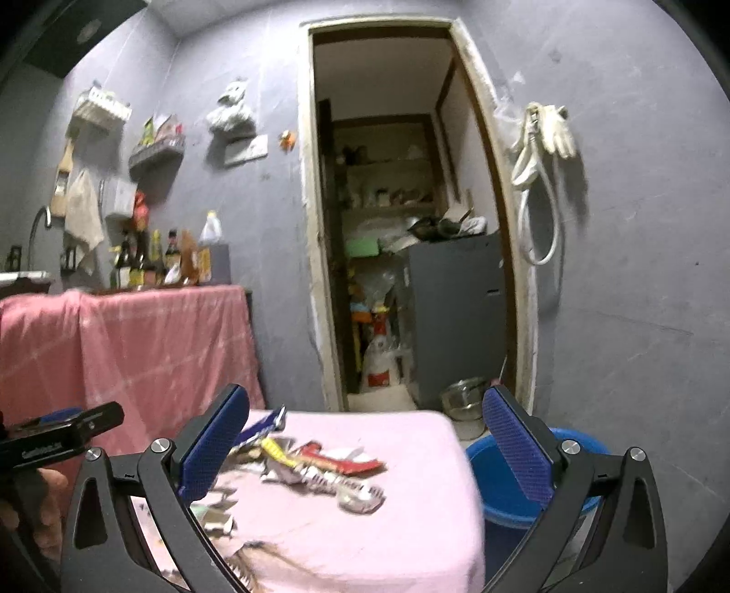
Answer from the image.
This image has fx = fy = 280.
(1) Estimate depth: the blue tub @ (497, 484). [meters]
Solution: 0.423 meters
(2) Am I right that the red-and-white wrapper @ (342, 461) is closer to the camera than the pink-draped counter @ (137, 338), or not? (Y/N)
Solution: Y
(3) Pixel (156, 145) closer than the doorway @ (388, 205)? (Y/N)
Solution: Y
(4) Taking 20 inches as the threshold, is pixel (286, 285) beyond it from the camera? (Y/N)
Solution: Y
